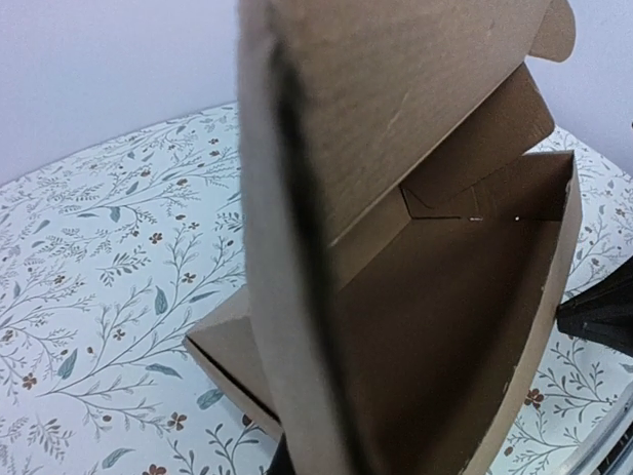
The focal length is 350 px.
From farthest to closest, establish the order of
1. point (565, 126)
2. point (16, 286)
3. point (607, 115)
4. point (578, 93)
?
point (565, 126)
point (578, 93)
point (607, 115)
point (16, 286)

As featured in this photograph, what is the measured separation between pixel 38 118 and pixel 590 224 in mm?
875

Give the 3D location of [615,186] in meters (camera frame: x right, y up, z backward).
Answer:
(0.474, 0.079, -0.411)

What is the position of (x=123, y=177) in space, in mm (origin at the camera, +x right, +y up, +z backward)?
(-284, 87, -457)

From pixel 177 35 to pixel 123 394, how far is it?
0.551m

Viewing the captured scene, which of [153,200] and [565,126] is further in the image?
[565,126]

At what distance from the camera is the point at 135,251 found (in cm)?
34.8

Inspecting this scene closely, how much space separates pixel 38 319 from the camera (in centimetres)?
28.1

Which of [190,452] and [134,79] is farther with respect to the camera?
[134,79]

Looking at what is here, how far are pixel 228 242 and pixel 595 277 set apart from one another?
0.399 m

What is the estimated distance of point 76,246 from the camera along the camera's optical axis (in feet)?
1.171

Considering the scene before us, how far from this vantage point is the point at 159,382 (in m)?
0.244

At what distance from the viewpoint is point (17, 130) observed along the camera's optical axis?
45.2 cm

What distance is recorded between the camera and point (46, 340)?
26.5 cm

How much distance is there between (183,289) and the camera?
0.311 metres

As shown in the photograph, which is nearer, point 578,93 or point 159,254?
point 159,254

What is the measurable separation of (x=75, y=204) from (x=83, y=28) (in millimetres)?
298

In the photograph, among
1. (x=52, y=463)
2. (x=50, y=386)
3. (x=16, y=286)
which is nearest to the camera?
(x=52, y=463)

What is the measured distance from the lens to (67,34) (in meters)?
0.406

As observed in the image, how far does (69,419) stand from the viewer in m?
0.212

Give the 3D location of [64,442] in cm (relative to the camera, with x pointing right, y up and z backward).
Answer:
(-20.3, -16.6, -19.7)

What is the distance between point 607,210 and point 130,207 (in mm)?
644

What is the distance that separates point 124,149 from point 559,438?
2.224 feet
